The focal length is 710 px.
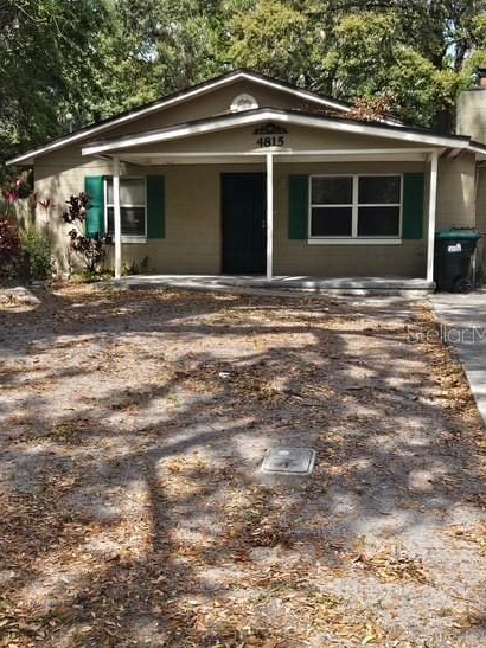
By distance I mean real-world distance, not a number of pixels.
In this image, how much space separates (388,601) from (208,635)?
74cm

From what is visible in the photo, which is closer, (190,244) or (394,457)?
(394,457)

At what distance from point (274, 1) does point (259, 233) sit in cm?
1395

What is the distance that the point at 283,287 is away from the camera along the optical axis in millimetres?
13021

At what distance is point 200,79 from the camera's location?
3100 cm

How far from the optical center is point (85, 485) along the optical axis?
3.98m

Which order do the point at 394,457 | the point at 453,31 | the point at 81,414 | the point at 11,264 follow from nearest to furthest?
the point at 394,457
the point at 81,414
the point at 11,264
the point at 453,31

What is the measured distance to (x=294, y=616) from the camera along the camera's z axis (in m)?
2.66

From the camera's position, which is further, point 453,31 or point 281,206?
point 453,31

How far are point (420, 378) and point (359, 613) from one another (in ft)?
13.0

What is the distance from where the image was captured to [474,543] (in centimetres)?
331

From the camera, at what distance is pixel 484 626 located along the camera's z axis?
2.62m

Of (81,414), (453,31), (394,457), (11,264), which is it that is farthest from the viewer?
(453,31)

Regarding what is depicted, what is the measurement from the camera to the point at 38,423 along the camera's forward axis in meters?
5.06

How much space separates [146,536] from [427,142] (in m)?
10.3

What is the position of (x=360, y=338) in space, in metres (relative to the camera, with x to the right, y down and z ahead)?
(1.39, 0.17, 8.41)

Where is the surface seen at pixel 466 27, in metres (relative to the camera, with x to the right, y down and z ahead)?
(7.67, -10.17, 24.69)

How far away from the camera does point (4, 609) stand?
271cm

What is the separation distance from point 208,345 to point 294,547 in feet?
15.6

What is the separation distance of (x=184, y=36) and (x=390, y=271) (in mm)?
20266

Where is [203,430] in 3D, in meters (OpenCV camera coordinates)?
(-0.28, 0.74, 4.94)

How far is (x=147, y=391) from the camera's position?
5.94m
